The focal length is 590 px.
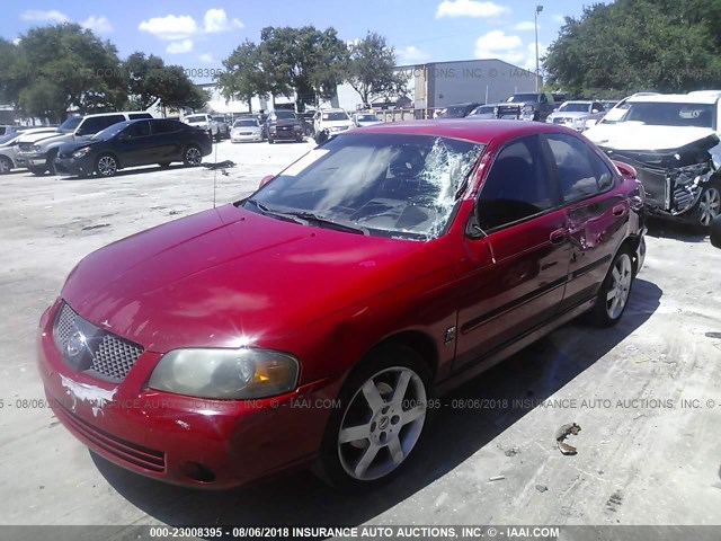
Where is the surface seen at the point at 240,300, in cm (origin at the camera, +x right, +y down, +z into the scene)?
(-50, 12, 244)

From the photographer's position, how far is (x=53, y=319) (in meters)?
2.92

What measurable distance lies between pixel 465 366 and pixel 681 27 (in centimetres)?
4022

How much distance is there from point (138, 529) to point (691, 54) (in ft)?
129

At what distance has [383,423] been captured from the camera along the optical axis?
8.96ft

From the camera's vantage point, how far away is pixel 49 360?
2.70 meters

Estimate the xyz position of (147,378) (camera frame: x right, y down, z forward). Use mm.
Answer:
(-833, 420, 2287)

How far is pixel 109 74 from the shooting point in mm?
41688

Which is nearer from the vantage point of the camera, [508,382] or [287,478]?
[287,478]

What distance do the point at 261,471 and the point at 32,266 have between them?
563 cm

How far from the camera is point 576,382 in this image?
3.87 meters

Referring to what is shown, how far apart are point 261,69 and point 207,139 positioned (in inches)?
1897

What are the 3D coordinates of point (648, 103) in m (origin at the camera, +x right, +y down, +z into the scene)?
(4.84, -2.81, 9.86)

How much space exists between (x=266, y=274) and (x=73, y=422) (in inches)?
41.6

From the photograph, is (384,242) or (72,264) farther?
(72,264)

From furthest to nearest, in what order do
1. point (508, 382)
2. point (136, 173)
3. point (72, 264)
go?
point (136, 173)
point (72, 264)
point (508, 382)

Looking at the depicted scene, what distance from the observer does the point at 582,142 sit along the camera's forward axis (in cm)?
437

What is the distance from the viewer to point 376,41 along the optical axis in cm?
6066

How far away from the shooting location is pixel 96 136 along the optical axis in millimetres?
16547

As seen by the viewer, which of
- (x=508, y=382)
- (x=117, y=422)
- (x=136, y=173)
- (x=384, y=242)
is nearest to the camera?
(x=117, y=422)

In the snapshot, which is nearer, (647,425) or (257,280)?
(257,280)

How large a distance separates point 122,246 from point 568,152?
2991 millimetres

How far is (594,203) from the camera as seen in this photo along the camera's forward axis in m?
4.08
